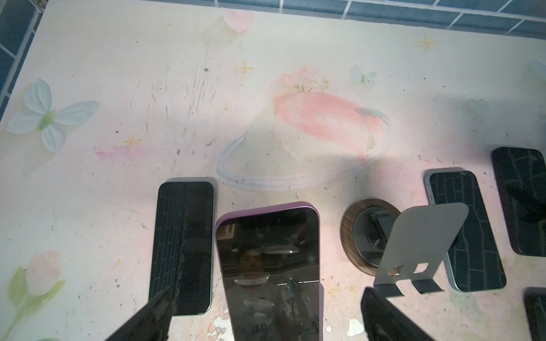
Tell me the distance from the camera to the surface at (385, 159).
Roughly 28.7 cm.
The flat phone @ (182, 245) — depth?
Roughly 23.7 cm from the viewpoint.
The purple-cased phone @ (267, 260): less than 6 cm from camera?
No.
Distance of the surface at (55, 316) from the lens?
Estimated at 21.9 cm.
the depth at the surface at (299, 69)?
It's 31.9 cm away.
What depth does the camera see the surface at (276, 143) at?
The surface at (276, 143) sits about 28.4 cm away.
